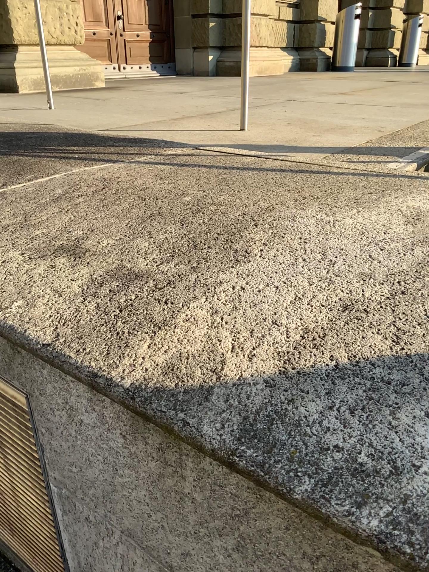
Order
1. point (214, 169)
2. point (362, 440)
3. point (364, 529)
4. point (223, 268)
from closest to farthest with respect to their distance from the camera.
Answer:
point (364, 529), point (362, 440), point (223, 268), point (214, 169)

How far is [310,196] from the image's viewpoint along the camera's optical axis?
1321 mm

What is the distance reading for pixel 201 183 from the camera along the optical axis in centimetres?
146

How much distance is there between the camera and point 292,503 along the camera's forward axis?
0.48 metres

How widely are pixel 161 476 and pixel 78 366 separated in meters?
0.31

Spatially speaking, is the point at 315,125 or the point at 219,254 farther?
the point at 315,125

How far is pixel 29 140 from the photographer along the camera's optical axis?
7.24 feet

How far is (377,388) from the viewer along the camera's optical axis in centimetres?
58

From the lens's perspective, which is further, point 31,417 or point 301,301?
point 31,417

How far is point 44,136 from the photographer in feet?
7.62

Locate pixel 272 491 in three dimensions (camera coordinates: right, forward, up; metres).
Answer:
(0.06, 0.50, -0.22)

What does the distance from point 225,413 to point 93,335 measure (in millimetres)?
260

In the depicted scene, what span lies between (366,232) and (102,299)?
23.4 inches

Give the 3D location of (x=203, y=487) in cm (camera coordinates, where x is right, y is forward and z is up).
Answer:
(-2, 78, -34)

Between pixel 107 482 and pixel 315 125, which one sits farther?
pixel 315 125

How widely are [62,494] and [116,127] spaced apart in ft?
6.99

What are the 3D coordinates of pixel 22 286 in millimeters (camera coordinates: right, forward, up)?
(-349, 867, -11)

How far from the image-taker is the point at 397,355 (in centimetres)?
64

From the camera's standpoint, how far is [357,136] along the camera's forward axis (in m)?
2.50

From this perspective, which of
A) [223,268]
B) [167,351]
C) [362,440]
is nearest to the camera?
[362,440]

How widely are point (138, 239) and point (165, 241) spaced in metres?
0.06

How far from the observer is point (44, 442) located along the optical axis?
114cm

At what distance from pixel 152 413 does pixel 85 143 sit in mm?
1844
